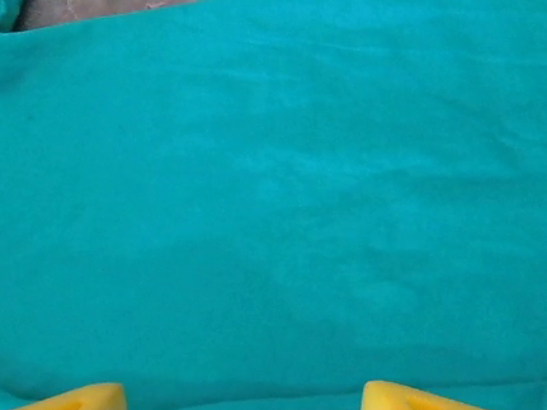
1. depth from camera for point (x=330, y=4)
about 8.8 inches
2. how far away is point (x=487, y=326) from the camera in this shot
about 6.7 inches
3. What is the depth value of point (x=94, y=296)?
about 9.1 inches
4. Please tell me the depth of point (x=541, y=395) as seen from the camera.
about 6.2 inches
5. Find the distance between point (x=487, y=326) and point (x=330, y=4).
about 5.8 inches
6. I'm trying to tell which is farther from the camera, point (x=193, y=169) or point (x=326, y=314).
point (x=193, y=169)
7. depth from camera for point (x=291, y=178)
about 8.3 inches
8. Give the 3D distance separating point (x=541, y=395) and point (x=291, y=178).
about 4.6 inches
